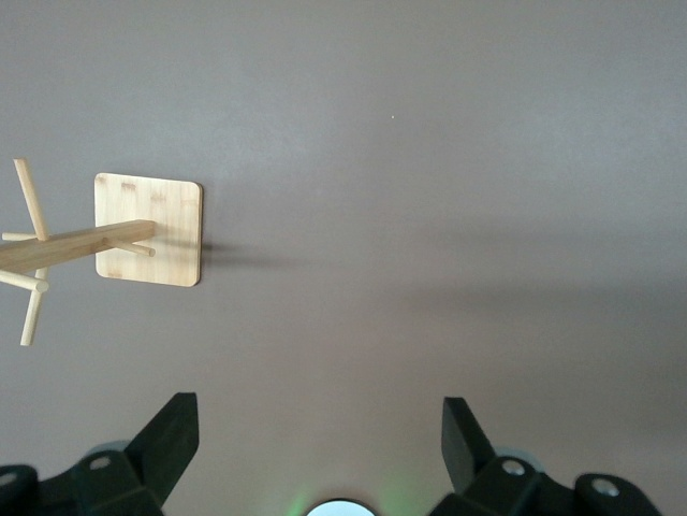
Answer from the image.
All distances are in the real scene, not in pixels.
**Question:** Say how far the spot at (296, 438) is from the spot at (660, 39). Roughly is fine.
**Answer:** ~797mm

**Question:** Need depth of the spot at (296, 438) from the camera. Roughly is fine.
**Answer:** It's about 697mm away.

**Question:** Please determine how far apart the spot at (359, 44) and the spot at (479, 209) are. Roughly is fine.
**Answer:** About 289mm, straight-line.

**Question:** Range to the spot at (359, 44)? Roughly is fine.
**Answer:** Roughly 577mm.

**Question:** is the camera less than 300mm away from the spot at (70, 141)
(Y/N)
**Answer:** N

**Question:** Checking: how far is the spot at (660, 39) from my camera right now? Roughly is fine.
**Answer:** Its depth is about 561mm.

